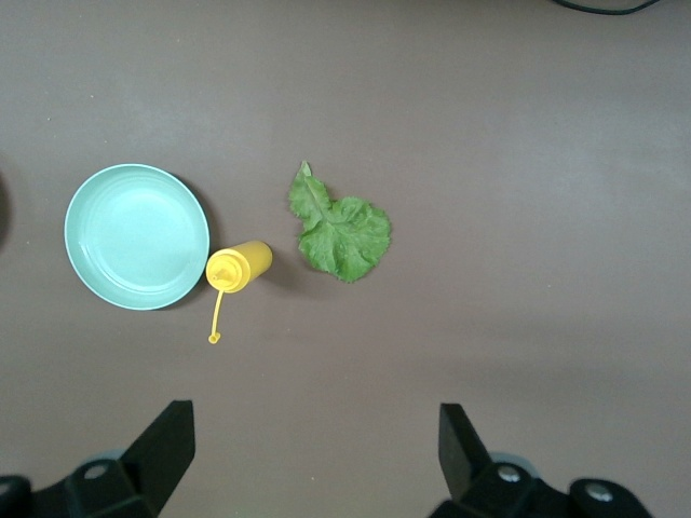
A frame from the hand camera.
**If the yellow squeeze bottle at column 239, row 264 started tipping sideways toward the green lettuce leaf, which side of the yellow squeeze bottle at column 239, row 264, left or right as the camera sees it, would need a brace?**
right

**To put a marker next to the yellow squeeze bottle at column 239, row 264 on the side nearest the green lettuce leaf, should it go on the left or right of the yellow squeeze bottle at column 239, row 264 in the photo?**
right

